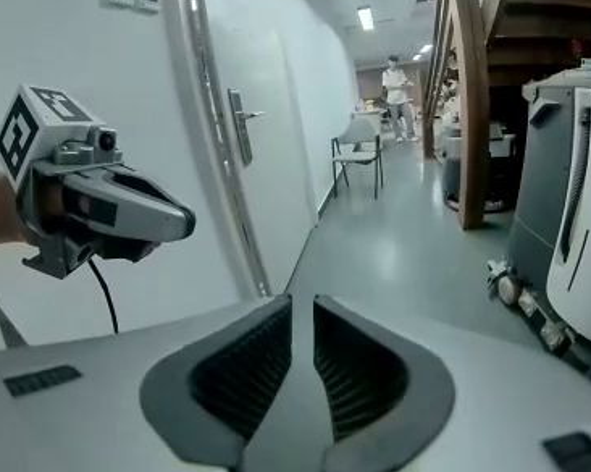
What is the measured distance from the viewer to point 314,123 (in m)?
2.132

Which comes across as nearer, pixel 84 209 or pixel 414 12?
pixel 84 209

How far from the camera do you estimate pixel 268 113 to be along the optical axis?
4.305 ft

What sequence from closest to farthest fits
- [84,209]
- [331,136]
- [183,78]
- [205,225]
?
[84,209]
[183,78]
[205,225]
[331,136]

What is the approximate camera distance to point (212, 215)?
3.309 ft

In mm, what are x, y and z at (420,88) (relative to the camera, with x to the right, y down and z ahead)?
(1784, -2012, 2767)

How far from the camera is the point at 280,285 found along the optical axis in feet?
5.009

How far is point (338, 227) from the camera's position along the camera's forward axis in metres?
2.152

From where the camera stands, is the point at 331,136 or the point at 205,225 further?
the point at 331,136

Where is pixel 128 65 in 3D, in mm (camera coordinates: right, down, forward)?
(-526, -493, 546)

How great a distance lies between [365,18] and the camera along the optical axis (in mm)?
2790

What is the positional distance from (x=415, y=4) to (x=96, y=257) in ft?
15.580

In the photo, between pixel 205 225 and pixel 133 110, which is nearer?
pixel 133 110

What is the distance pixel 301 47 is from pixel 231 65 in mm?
1307

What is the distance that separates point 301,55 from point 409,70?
261.5 cm

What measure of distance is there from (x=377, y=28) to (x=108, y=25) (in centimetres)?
424.6

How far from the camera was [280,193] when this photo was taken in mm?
1516

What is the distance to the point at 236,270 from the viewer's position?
1.187 m

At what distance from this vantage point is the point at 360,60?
11.004 feet

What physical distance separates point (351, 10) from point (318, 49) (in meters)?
1.682

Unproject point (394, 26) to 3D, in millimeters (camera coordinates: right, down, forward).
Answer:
(1664, -3370, 2900)

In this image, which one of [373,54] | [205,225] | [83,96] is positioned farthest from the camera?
[373,54]

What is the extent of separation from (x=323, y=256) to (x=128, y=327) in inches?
54.19
